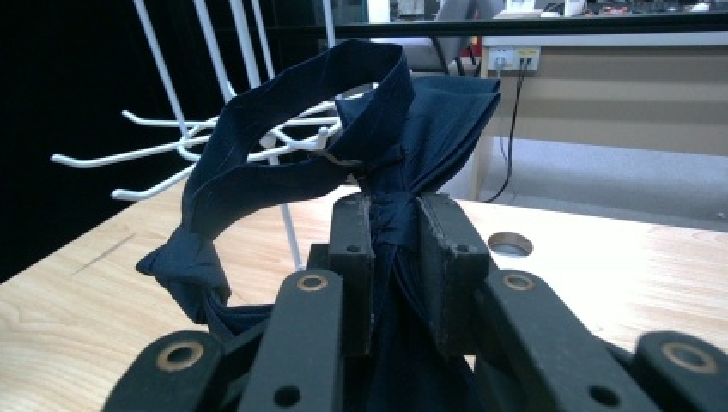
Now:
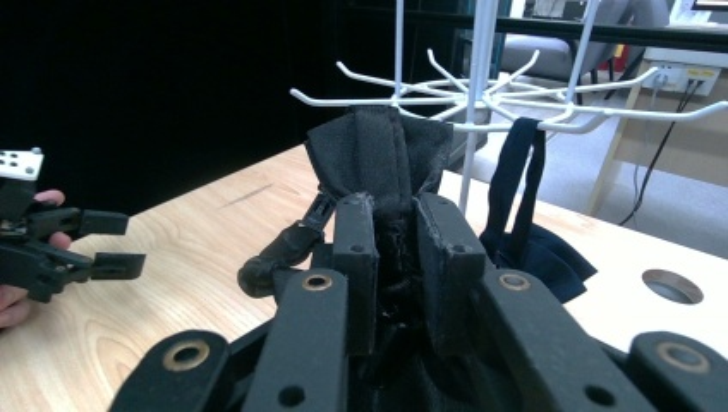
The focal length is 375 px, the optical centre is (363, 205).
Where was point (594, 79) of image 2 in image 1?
[460, 66]
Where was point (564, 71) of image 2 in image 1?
[433, 62]
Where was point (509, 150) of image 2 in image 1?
moved
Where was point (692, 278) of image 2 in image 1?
[525, 234]
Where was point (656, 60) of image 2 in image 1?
[493, 46]
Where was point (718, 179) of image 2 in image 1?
[561, 137]
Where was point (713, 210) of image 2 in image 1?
[568, 162]
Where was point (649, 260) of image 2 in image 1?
[494, 225]
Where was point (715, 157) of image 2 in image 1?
[554, 119]
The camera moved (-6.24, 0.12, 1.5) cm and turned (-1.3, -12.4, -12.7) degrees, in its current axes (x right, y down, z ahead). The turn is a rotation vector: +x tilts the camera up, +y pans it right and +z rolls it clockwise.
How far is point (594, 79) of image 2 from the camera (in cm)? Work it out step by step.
Same point in image 1: (460, 66)
Lens distortion: small
With the camera's turn undone = (460, 66) rotated by (1.3, 12.4, 12.7) degrees = (587, 79)
Disparity in x = 587 - 594 = -7 px, too small to triangulate
Estimated depth ~ 320.4 cm
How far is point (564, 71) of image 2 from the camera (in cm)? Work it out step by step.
Same point in image 1: (433, 62)
Lens distortion: small
With the camera's turn undone = (433, 62) rotated by (1.3, 12.4, 12.7) degrees = (557, 71)
Disparity in x = 557 - 564 = -7 px, too small to triangulate
Estimated depth ~ 286.4 cm
